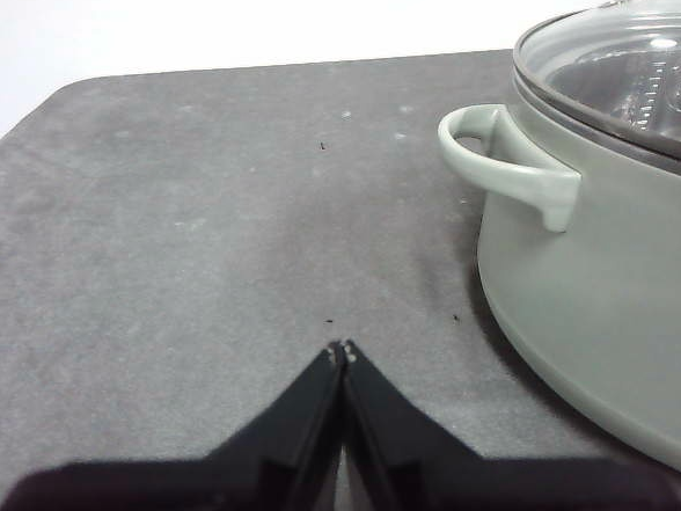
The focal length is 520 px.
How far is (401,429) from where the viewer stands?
3.43 inches

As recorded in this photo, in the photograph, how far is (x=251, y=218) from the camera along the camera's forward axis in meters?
0.413

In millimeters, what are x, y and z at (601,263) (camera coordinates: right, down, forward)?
(96, 3, 194)

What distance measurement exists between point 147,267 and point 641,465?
0.310m

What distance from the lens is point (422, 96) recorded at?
60.5cm

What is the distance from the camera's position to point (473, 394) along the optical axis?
0.871 ft

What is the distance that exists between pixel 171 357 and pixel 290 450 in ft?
0.766

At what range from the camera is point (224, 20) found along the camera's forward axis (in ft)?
2.335

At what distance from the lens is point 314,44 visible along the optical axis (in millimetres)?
736

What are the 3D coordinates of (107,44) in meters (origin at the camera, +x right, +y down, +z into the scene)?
(-0.318, -0.288, 0.720)

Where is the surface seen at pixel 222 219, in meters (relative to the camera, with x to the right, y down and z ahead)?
(-0.093, -0.028, 0.414)

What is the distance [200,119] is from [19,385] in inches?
14.78

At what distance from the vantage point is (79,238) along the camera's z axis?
40.4 centimetres

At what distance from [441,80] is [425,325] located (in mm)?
430

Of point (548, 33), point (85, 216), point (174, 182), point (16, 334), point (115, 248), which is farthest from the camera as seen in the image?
point (174, 182)

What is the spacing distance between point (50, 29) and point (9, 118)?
0.483ft

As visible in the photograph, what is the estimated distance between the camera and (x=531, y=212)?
21.6 centimetres

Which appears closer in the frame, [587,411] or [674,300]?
[674,300]

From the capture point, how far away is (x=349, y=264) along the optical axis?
1.172ft

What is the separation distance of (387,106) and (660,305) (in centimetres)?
45.1

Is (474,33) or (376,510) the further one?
(474,33)

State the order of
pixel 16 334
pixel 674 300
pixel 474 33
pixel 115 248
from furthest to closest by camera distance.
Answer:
pixel 474 33 > pixel 115 248 > pixel 16 334 > pixel 674 300

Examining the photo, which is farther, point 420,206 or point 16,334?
point 420,206
